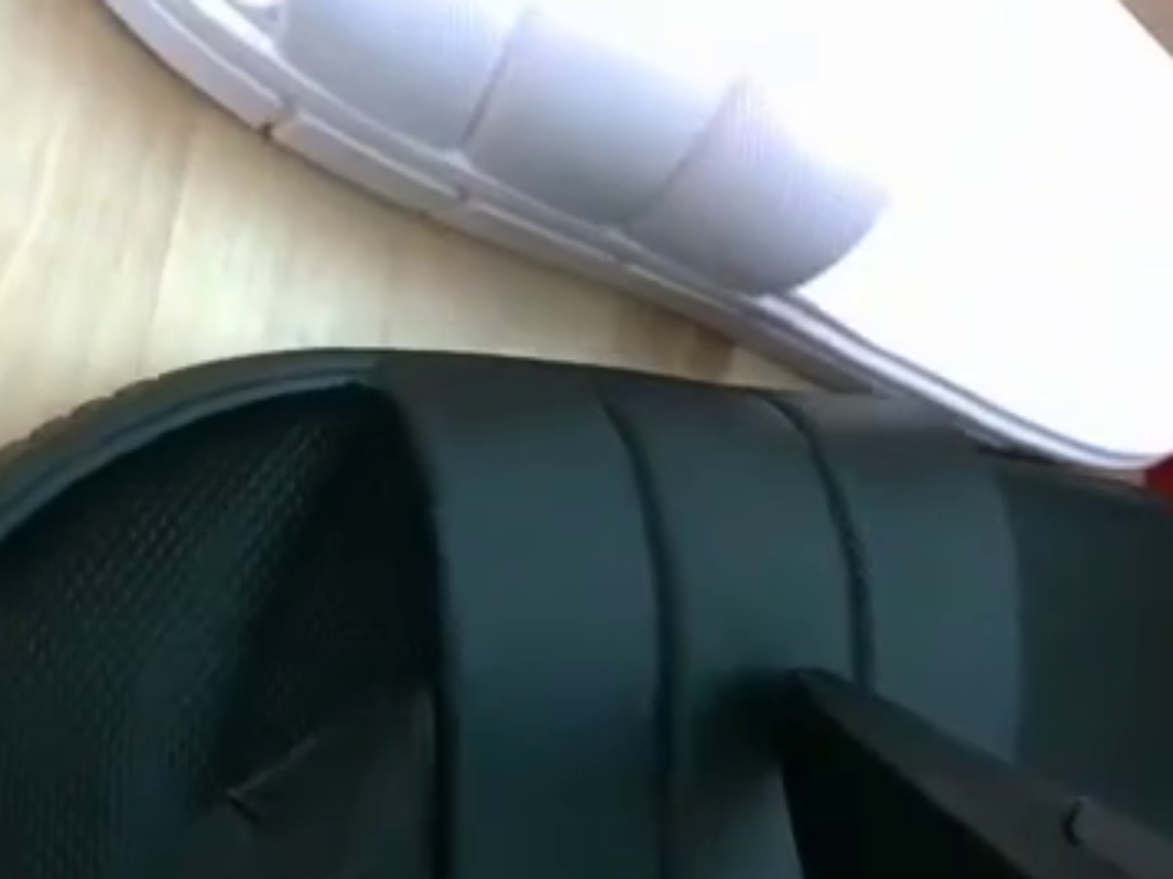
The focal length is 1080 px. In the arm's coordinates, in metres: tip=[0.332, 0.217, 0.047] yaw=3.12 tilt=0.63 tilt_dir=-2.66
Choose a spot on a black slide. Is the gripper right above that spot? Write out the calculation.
Black slide: at (308, 540)
Spot straight below the gripper: (608, 705)
Error right in the picture ≈ -0.026 m
Error up in the picture ≈ 0.017 m
Picture right, in the arm's axes = (cos(yaw), sin(yaw)) = (cos(3.12), sin(3.12)) = (-1.000, 0.022)
Picture up, in the arm's axes = (-sin(yaw), cos(yaw)) = (-0.022, -1.000)
Move = error right · picture right + error up · picture up = -0.026 · (-1.000, 0.022) + 0.017 · (-0.022, -1.000) = (0.026, -0.018) m
Goal = tip + move = (0.332, 0.217) + (0.026, -0.018) = (0.358, 0.199) m
Distance to move = √(0.026² + (-0.018)²) = 0.032 m
Lined up (within 0.02 m)? 0.032 ≥ 0.02, so no
